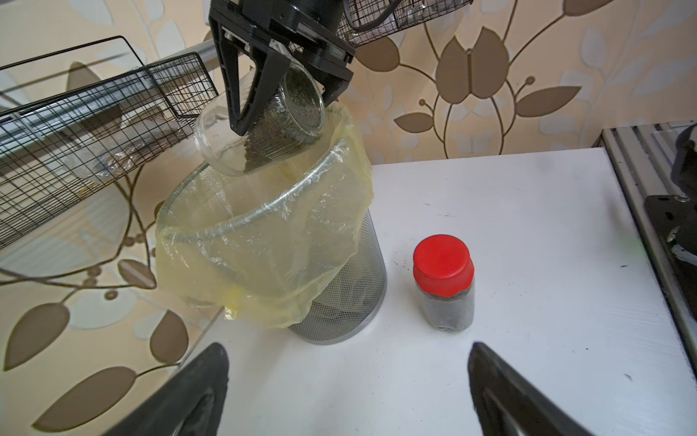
Question: I need to know which of the yellowish liner @ (264, 264) and the spot at pixel (386, 126) is farther from the camera.
Answer: spot at pixel (386, 126)

Question: Which sits further from the lens, the tea leaves @ (298, 98) or the spot at pixel (439, 242)?
Answer: spot at pixel (439, 242)

Question: The spot at pixel (570, 108): how much farther than the spot at pixel (182, 280) (centimetres)? Number only.
Answer: 27.5

Question: depth of the spot at pixel (610, 287)
Report lengths in centimetres. Number only.
Answer: 31.9

Question: Is the spot at pixel (113, 201) at less than 63 cm from the camera?
Answer: yes

